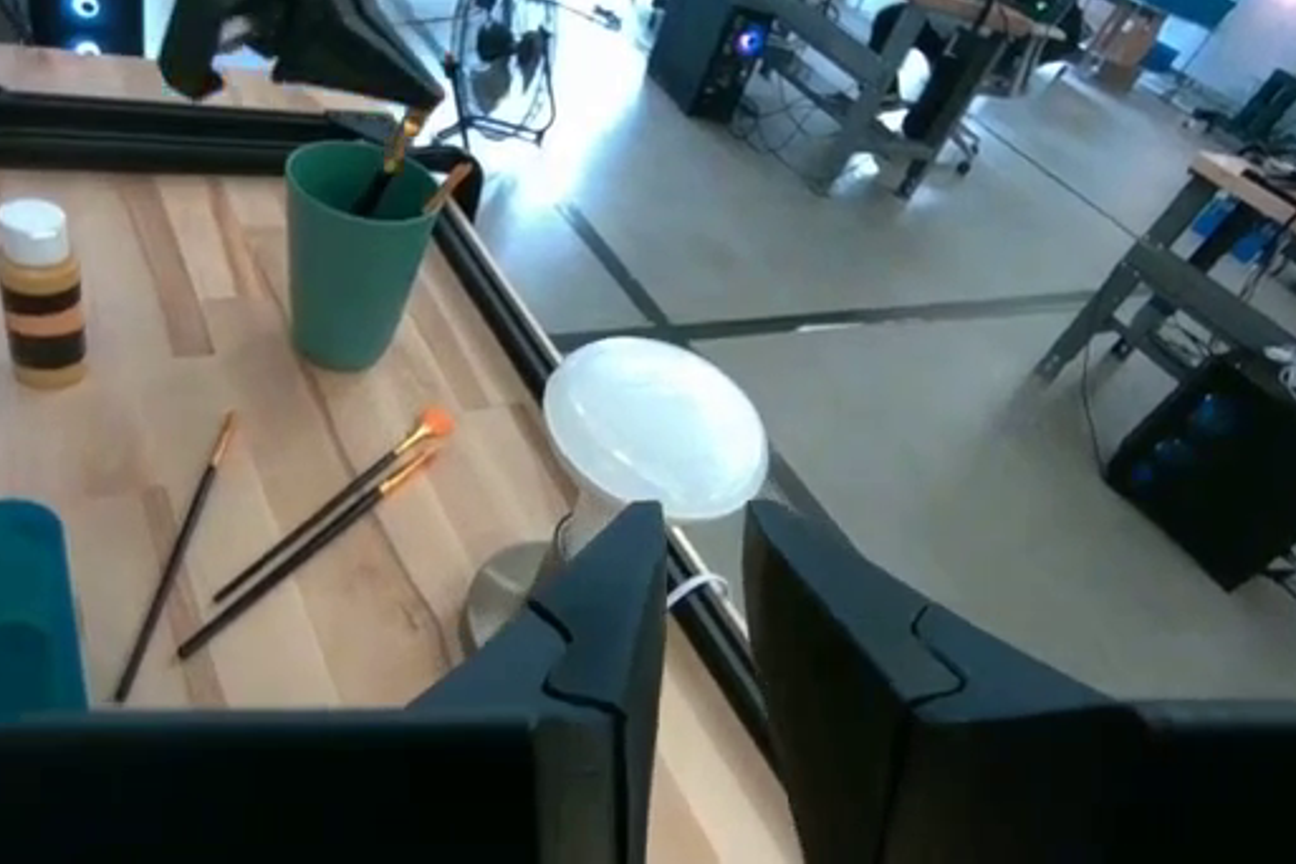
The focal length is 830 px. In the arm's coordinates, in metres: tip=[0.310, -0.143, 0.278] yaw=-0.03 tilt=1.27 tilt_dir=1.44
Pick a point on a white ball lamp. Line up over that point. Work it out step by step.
White ball lamp: at (653, 430)
Spot straight below the gripper: below the picture
Error right in the picture ≈ 0.030 m
Error up in the picture ≈ 0.167 m
Picture right, in the arm's axes = (cos(yaw), sin(yaw)) = (cos(-0.03), sin(-0.03)) = (1.000, -0.030)
Picture up, in the arm's axes = (-sin(yaw), cos(yaw)) = (0.030, 1.000)
Move = error right × picture right + error up × picture up = 0.030 × (1.000, -0.030) + 0.167 × (0.030, 1.000) = (0.035, 0.166) m
New position = tip + move = (0.310, -0.143) + (0.035, 0.166) = (0.345, 0.023) m
Distance to move = √(0.035² + 0.166²) = 0.170 m
Lined up before moving (within 0.02 m)? 0.170 ≥ 0.02, so no
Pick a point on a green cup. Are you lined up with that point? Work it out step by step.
Green cup: at (365, 274)
Spot straight below the gripper: below the picture
Error right in the picture ≈ -0.116 m
Error up in the picture ≈ 0.337 m
Picture right, in the arm's axes = (cos(yaw), sin(yaw)) = (cos(-0.03), sin(-0.03)) = (1.000, -0.030)
Picture up, in the arm's axes = (-sin(yaw), cos(yaw)) = (0.030, 1.000)
Move = error right × picture right + error up × picture up = -0.116 × (1.000, -0.030) + 0.337 × (0.030, 1.000) = (-0.106, 0.340) m
New position = tip + move = (0.310, -0.143) + (-0.106, 0.340) = (0.204, 0.197) m
Distance to move = √((-0.106)² + 0.340²) = 0.356 m
Lined up (within 0.02 m)? 0.356 ≥ 0.02, so no
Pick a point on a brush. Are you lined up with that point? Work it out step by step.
Brush: at (382, 185)
Spot straight below the gripper: below the picture
Error right in the picture ≈ -0.123 m
Error up in the picture ≈ 0.393 m
Picture right, in the arm's axes = (cos(yaw), sin(yaw)) = (cos(-0.03), sin(-0.03)) = (1.000, -0.030)
Picture up, in the arm's axes = (-sin(yaw), cos(yaw)) = (0.030, 1.000)
Move = error right × picture right + error up × picture up = -0.123 × (1.000, -0.030) + 0.393 × (0.030, 1.000) = (-0.111, 0.397) m
New position = tip + move = (0.310, -0.143) + (-0.111, 0.397) = (0.199, 0.254) m
Distance to move = √((-0.111)² + 0.397²) = 0.412 m
Lined up (within 0.02 m)? 0.412 ≥ 0.02, so no
